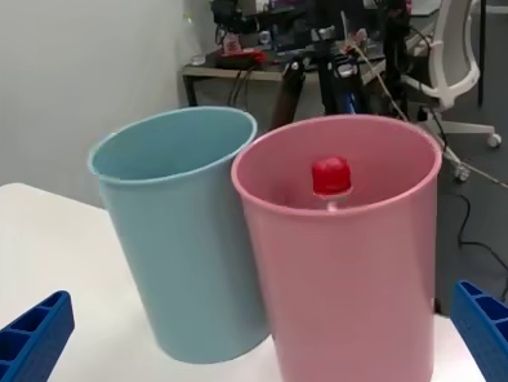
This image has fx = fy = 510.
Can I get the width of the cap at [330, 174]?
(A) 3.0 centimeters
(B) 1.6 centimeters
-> A
